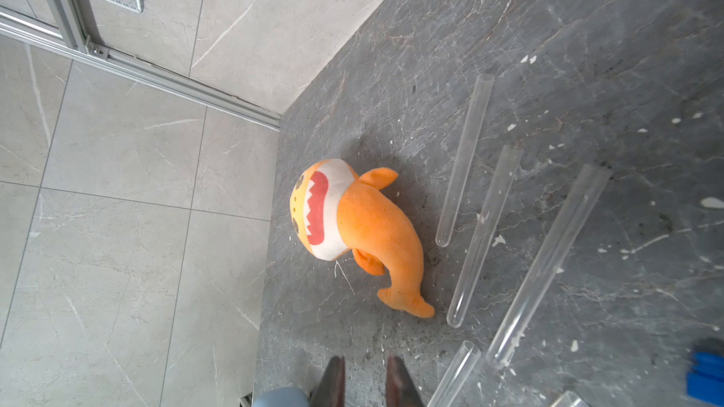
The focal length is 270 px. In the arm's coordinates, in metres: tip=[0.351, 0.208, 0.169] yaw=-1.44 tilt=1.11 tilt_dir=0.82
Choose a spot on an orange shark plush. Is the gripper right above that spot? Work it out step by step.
Orange shark plush: at (346, 216)
Spot straight below the gripper: (546, 338)
Error right in the image ≈ -0.147 m
Error up in the image ≈ 0.102 m
Image right, in the arm's axes = (cos(yaw), sin(yaw)) = (cos(-1.44), sin(-1.44)) = (0.130, -0.991)
Image up, in the arm's axes = (-sin(yaw), cos(yaw)) = (0.991, 0.130)
Move = error right · image right + error up · image up = -0.147 · (0.130, -0.991) + 0.102 · (0.991, 0.130) = (0.082, 0.159) m
Goal = tip + move = (0.351, 0.208) + (0.082, 0.159) = (0.433, 0.367) m
Distance to move = √(0.082² + 0.159²) = 0.179 m
Lined up (within 0.02 m)? 0.179 ≥ 0.02, so no
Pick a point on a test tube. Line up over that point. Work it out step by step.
Test tube: at (481, 91)
Spot straight below the gripper: (546, 338)
Error right in the image ≈ -0.012 m
Error up in the image ≈ 0.190 m
Image right, in the arm's axes = (cos(yaw), sin(yaw)) = (cos(-1.44), sin(-1.44)) = (0.130, -0.991)
Image up, in the arm's axes = (-sin(yaw), cos(yaw)) = (0.991, 0.130)
Move = error right · image right + error up · image up = -0.012 · (0.130, -0.991) + 0.190 · (0.991, 0.130) = (0.187, 0.037) m
Goal = tip + move = (0.351, 0.208) + (0.187, 0.037) = (0.538, 0.245) m
Distance to move = √(0.187² + 0.037²) = 0.191 m
Lined up already (within 0.02 m)? 0.191 ≥ 0.02, so no
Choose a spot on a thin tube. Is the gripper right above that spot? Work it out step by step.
Thin tube: at (588, 186)
Spot straight below the gripper: (546, 338)
Error right in the image ≈ 0.043 m
Error up in the image ≈ 0.088 m
Image right, in the arm's axes = (cos(yaw), sin(yaw)) = (cos(-1.44), sin(-1.44)) = (0.130, -0.991)
Image up, in the arm's axes = (-sin(yaw), cos(yaw)) = (0.991, 0.130)
Move = error right · image right + error up · image up = 0.043 · (0.130, -0.991) + 0.088 · (0.991, 0.130) = (0.093, -0.031) m
Goal = tip + move = (0.351, 0.208) + (0.093, -0.031) = (0.444, 0.177) m
Distance to move = √(0.093² + (-0.031)²) = 0.098 m
Lined up (within 0.02 m)? 0.098 ≥ 0.02, so no
